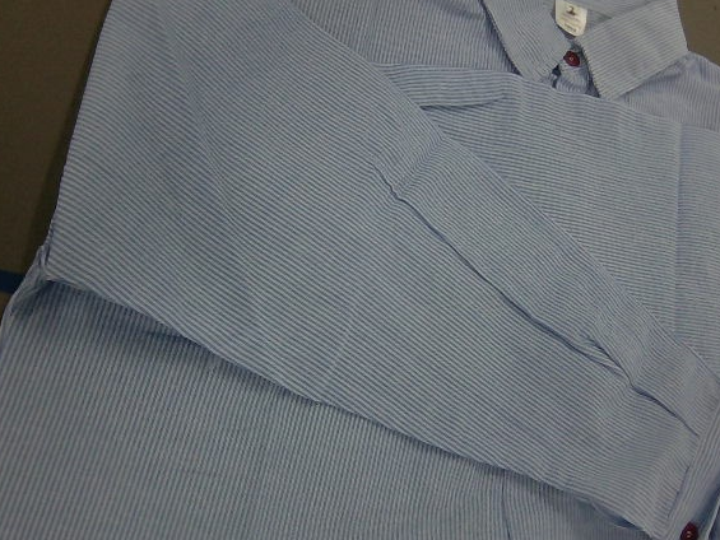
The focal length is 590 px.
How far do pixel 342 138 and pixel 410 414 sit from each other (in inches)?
6.33

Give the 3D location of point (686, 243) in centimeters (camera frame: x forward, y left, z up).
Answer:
(40.6, -22.5, 1.8)

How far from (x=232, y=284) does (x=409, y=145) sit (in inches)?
5.29

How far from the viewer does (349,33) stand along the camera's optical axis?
359 millimetres

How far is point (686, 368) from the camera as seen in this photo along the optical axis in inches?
15.04

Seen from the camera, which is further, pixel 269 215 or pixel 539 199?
pixel 539 199

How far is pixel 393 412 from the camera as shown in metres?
0.320

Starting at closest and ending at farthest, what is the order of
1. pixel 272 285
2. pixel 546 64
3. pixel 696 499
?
pixel 272 285 < pixel 696 499 < pixel 546 64

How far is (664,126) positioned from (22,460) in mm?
442

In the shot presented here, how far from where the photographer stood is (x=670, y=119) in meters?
0.427

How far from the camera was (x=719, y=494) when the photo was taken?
35.8cm

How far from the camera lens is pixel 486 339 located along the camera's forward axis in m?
0.345

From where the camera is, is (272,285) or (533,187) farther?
(533,187)

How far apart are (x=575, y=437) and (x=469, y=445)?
7.0 cm

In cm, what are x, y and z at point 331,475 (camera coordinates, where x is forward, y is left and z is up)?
(30.5, 1.4, -10.6)

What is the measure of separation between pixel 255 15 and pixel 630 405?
32.5cm

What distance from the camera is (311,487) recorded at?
30.1 cm

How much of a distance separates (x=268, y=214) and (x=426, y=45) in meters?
0.156

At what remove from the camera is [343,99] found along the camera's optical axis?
0.348 meters

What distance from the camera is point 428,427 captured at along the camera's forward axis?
32.4cm

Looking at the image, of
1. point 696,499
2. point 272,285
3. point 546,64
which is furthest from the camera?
point 546,64

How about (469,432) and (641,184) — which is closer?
(469,432)

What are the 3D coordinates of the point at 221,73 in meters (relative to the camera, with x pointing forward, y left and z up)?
(0.330, 0.077, 0.109)
